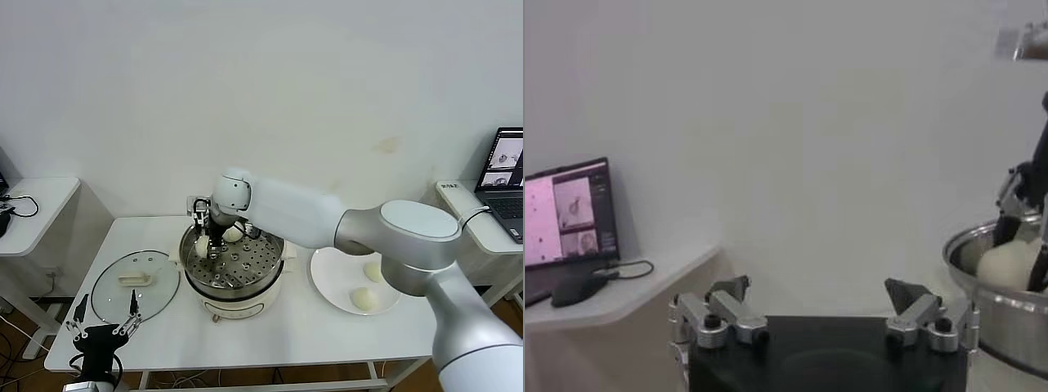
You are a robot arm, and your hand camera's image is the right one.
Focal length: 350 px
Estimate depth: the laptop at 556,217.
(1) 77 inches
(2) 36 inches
(2)
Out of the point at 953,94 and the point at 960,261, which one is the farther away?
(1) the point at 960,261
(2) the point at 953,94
(2)
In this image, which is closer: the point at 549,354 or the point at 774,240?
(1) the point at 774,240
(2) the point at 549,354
(1)
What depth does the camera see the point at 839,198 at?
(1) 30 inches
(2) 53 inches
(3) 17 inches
(1)
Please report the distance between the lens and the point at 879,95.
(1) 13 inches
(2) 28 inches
(2)
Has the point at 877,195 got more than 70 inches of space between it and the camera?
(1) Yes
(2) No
(2)
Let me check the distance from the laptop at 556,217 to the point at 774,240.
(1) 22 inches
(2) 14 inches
(1)
